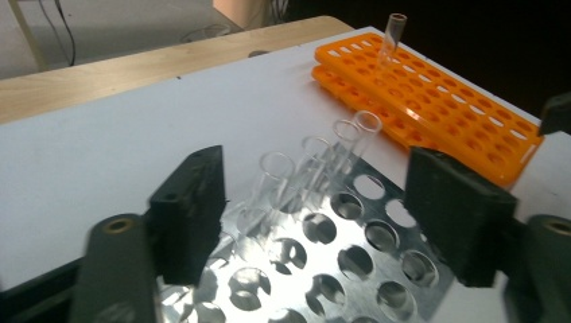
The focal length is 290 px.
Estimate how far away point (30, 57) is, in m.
1.350
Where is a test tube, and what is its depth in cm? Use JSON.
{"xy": [397, 18], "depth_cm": 27.4}
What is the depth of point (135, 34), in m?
1.677
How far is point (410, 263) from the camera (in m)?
0.147
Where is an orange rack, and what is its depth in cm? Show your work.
Pixel: (437, 115)
Endpoints: (318, 48), (524, 166)
Apparent size = √((524 − 318)² + (166 − 48)²) = 237 px
True size ≈ 24.1 cm
Distance from the camera = focal length × true size ÷ apparent size = 290 × 24.1 ÷ 237 = 29.5 cm
